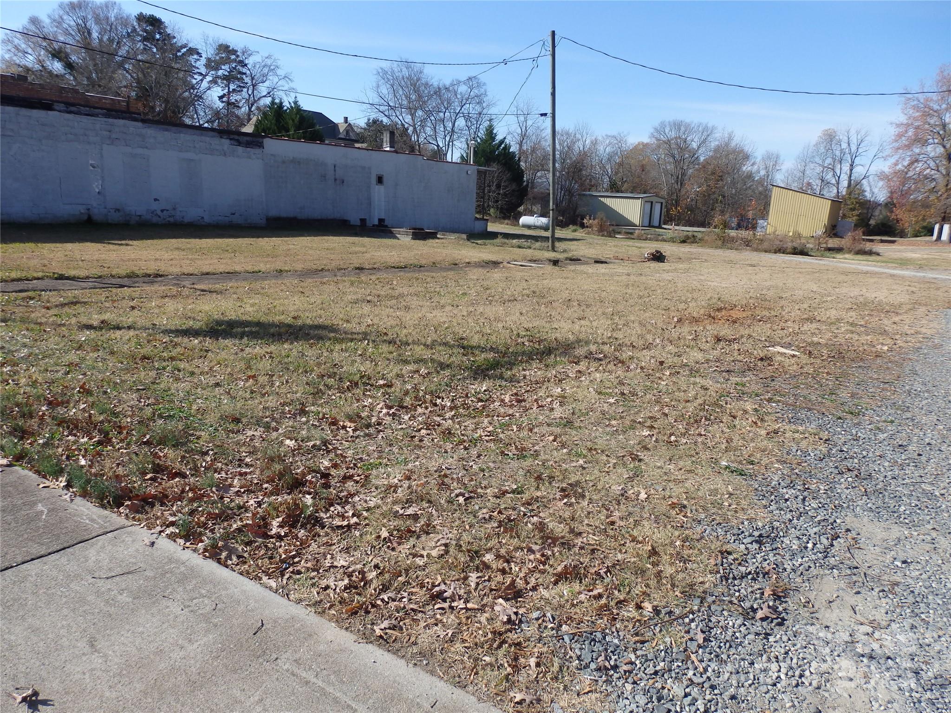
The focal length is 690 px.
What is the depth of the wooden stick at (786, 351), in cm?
804.6
